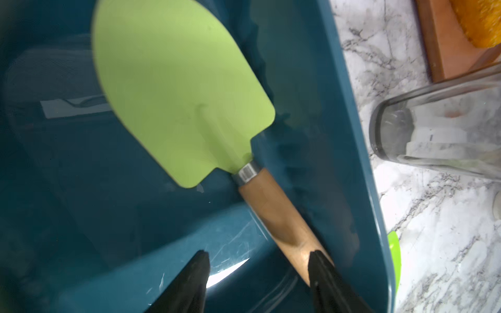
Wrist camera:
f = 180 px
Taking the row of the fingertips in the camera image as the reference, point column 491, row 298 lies below it.
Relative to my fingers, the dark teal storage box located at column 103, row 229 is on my left.
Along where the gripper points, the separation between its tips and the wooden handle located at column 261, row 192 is 24 mm.
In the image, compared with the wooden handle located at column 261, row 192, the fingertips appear lower.
